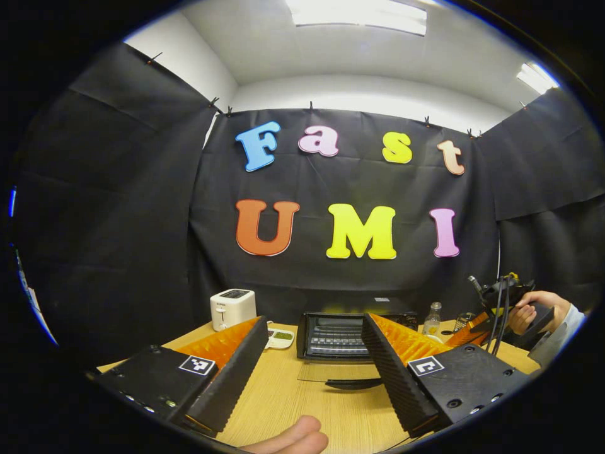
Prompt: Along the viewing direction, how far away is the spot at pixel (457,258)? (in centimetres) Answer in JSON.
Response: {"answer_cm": 75.6}

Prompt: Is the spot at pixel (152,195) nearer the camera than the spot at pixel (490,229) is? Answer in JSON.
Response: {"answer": true}

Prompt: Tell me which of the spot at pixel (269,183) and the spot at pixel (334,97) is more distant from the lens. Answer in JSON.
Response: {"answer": "spot at pixel (334,97)"}

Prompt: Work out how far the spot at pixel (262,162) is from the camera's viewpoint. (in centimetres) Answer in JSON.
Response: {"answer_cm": 97.0}

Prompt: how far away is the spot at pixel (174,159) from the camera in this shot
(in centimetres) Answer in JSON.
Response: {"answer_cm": 74.6}

